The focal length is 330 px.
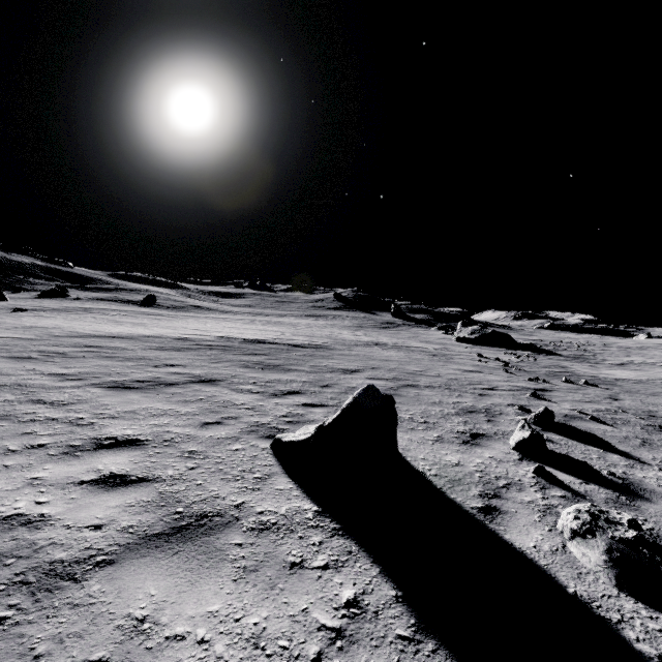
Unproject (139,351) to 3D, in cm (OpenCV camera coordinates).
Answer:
(-674, 71, 1163)

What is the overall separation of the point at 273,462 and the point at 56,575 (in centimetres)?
231

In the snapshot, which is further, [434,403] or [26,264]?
[26,264]

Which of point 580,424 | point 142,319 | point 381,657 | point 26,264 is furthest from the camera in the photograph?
point 26,264

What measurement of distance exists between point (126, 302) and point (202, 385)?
4159 cm

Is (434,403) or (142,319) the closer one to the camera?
(434,403)

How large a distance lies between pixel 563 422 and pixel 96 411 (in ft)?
31.6

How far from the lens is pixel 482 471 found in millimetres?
4684

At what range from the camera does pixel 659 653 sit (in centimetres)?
212

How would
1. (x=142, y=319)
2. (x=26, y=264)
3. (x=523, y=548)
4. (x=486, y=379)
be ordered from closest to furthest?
(x=523, y=548)
(x=486, y=379)
(x=142, y=319)
(x=26, y=264)

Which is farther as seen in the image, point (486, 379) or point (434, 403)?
point (486, 379)

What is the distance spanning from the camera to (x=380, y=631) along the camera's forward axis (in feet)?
6.76

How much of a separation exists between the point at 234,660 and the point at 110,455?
3.02 meters

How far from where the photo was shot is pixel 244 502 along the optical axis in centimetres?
329

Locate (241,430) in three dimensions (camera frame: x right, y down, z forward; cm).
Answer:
(-142, 158, 524)

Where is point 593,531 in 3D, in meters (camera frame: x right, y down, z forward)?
(2.41, 1.84, 3.04)

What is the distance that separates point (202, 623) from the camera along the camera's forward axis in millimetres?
1984

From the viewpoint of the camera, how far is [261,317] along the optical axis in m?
47.6

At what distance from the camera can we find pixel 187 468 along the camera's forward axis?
3.85 m

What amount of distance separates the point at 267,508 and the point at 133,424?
2.98m

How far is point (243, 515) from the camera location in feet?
10.1

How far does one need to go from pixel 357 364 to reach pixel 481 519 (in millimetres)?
9921

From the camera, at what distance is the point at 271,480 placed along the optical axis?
3.78m
